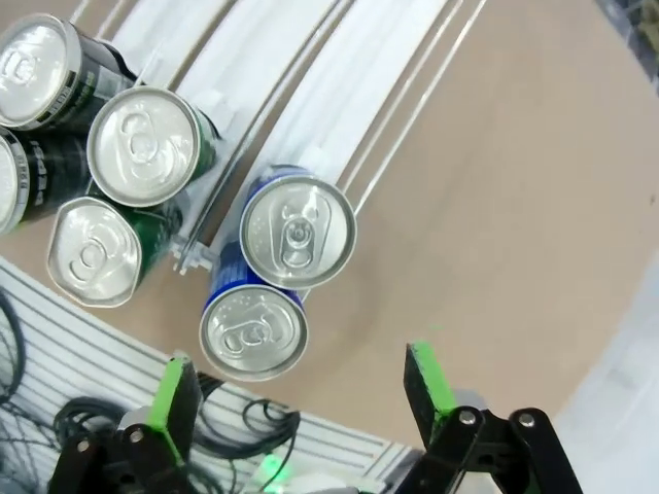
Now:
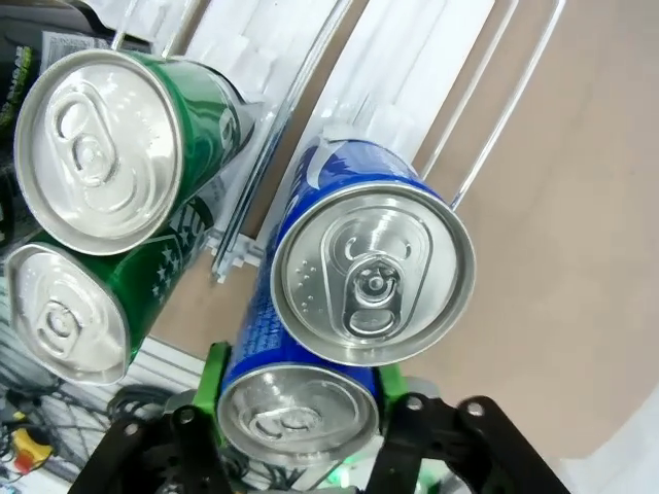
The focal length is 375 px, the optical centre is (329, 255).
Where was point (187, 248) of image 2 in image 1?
[170, 233]
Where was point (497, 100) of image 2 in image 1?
[400, 146]
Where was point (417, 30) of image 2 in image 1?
[341, 93]
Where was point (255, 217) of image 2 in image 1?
[209, 231]
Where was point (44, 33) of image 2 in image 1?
[100, 67]
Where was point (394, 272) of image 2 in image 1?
[309, 226]
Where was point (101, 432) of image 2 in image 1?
[48, 447]
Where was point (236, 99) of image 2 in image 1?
[213, 133]
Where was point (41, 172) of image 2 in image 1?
[106, 151]
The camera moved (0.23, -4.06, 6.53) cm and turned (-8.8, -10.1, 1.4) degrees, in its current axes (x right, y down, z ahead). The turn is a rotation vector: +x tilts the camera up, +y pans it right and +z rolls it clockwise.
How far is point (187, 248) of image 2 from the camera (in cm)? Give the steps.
In image 1: (170, 233)
Lens distortion: too large to triangulate
Depth: about 14.9 cm
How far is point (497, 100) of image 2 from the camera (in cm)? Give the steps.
In image 1: (400, 146)
Lens distortion: too large to triangulate
Depth: about 20.4 cm
